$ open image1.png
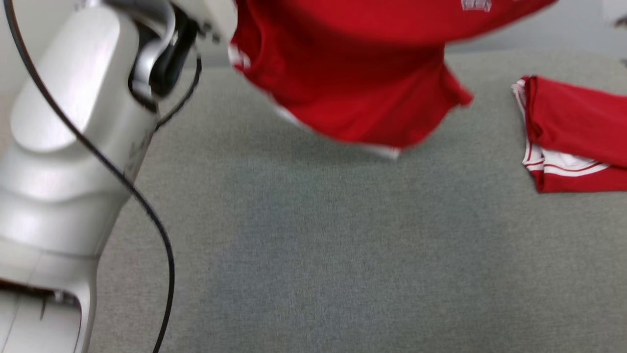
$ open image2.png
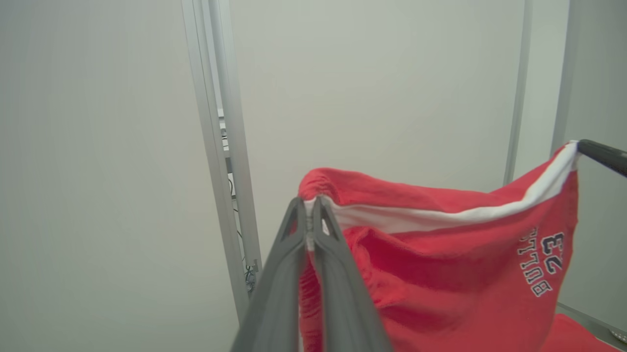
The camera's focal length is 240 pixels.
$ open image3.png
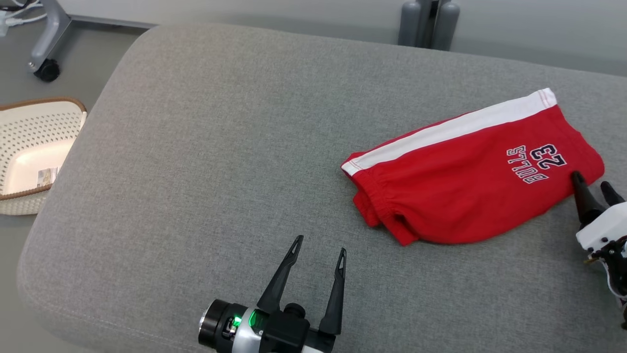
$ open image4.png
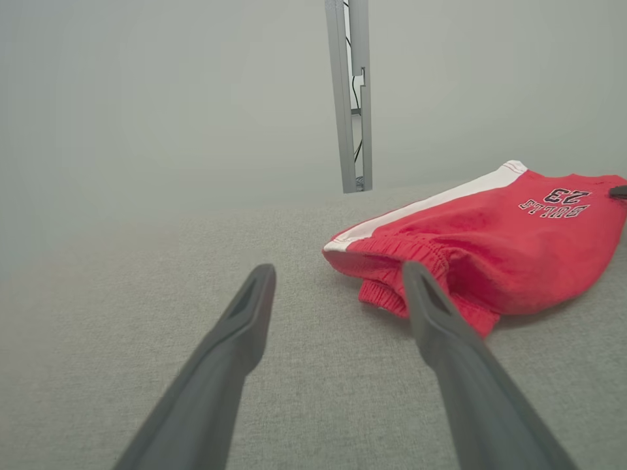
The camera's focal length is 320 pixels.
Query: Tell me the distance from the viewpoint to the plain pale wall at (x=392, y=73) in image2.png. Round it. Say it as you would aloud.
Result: Fifty-six centimetres
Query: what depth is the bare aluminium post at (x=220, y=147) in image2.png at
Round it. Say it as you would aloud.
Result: Forty-five centimetres
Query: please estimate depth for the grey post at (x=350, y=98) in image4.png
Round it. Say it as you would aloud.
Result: Sixty-six centimetres
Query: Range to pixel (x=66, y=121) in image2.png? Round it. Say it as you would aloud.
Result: Thirty-four centimetres
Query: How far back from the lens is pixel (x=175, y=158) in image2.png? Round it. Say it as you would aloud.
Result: Forty-two centimetres
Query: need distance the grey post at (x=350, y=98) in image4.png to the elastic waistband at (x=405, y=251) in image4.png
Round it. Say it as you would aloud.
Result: Fifty-five centimetres
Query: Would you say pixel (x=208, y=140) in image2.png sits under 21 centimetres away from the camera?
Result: No
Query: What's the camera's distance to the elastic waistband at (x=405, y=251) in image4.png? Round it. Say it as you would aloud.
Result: Eighteen centimetres
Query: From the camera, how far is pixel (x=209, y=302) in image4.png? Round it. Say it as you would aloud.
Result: Twenty-seven centimetres
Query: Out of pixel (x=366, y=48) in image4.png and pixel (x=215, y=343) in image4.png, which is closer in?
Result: Pixel (x=215, y=343) in image4.png
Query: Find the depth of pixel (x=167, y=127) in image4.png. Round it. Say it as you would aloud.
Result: Sixty-seven centimetres
